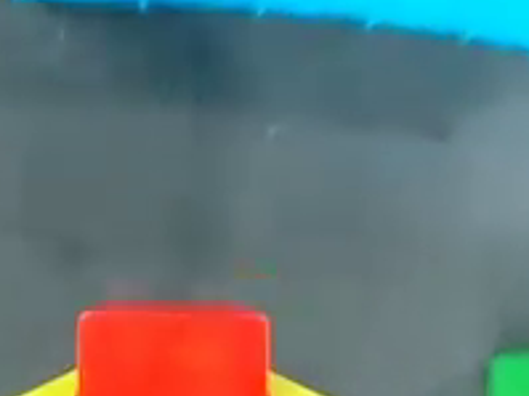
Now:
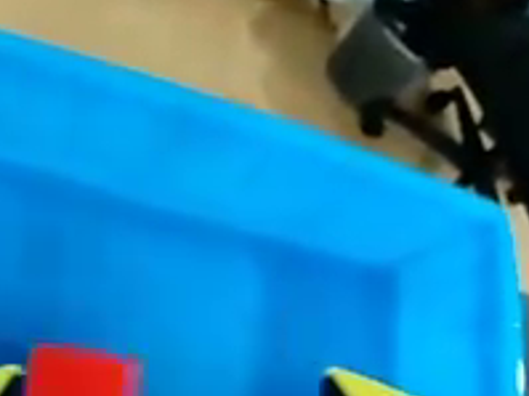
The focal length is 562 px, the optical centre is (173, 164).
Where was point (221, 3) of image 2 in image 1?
out of view
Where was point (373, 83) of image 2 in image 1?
out of view
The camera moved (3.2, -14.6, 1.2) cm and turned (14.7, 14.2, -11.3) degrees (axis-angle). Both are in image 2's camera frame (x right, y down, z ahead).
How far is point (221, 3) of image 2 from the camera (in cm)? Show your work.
In image 1: out of view, so can't triangulate
Estimated depth: about 135.3 cm
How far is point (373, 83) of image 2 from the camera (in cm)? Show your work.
In image 1: out of view, so can't triangulate
Estimated depth: about 122.6 cm
